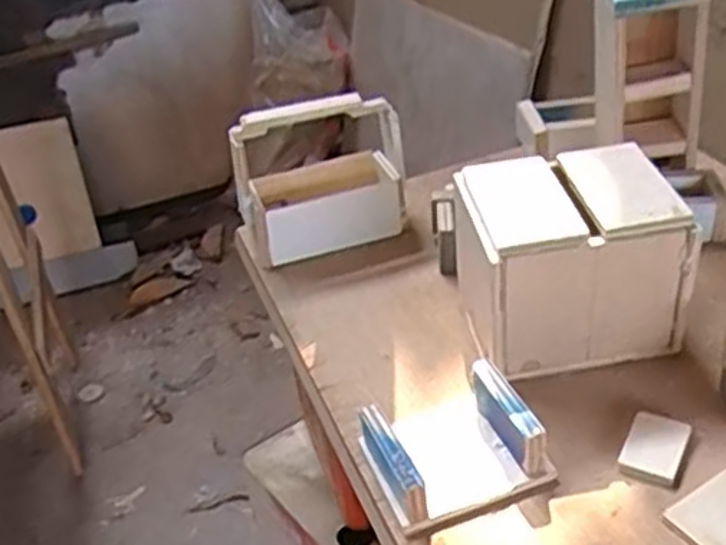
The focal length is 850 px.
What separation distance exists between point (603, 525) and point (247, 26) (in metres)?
1.820

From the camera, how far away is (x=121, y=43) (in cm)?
222.4

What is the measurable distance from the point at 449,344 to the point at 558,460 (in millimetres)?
164

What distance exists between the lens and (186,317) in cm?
207.7

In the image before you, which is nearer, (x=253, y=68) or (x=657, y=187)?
(x=657, y=187)

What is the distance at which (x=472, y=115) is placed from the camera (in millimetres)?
1746

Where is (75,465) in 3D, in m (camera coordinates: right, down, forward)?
(-0.579, 0.388, 1.701)

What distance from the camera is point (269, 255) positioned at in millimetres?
860

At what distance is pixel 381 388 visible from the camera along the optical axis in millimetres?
715

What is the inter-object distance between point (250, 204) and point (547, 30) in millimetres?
873

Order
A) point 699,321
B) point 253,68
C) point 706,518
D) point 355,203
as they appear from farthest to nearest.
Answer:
point 253,68
point 355,203
point 699,321
point 706,518

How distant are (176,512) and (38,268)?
2.245 ft

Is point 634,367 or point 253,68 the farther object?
point 253,68

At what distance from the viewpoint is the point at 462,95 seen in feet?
5.775

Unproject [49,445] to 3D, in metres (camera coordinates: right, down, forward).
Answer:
(-0.653, 0.360, 1.763)

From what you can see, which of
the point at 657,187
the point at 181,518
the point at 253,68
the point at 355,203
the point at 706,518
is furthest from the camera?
the point at 253,68

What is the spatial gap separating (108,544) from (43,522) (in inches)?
5.91

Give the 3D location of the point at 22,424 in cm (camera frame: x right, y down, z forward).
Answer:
(-74.0, 33.1, 183.6)

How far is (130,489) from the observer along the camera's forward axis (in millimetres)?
1654

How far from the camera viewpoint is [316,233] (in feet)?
2.866

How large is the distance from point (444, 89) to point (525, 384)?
124.2cm

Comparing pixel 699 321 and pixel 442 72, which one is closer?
pixel 699 321

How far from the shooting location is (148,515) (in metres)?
1.604
